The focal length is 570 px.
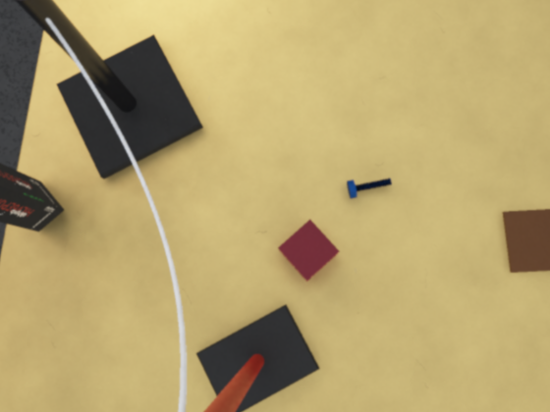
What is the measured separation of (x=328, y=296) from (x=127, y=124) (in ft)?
0.925

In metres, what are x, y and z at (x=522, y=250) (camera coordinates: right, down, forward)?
(0.252, 0.045, 0.583)

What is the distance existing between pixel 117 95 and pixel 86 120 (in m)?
0.069

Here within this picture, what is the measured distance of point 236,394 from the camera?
1.127ft

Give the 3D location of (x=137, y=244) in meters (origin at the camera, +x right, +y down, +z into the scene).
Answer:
(-0.146, 0.041, 0.607)

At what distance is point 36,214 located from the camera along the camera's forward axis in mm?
577

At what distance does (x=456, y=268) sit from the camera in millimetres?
588

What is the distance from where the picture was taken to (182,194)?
61.4 cm

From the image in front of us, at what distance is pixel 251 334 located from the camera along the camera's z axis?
0.572 meters

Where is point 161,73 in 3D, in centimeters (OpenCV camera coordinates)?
(-12.4, -14.6, 62.1)

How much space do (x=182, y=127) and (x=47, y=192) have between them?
159mm

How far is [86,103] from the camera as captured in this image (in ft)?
2.033

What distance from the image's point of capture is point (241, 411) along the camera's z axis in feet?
1.844

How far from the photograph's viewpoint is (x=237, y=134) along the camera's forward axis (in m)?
0.621

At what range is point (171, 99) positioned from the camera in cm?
61.6
